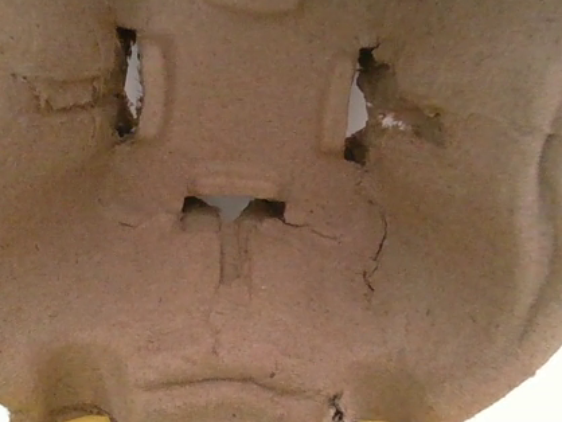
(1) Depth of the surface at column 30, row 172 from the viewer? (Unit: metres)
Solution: 0.081 metres
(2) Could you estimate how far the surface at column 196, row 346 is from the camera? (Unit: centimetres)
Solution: 8.4 centimetres
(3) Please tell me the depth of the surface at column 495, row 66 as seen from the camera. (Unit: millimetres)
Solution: 82 millimetres
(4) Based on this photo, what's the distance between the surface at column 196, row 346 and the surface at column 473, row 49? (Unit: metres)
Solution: 0.063 metres
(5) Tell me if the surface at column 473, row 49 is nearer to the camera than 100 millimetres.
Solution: Yes
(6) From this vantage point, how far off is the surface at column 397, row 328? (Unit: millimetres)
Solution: 96 millimetres
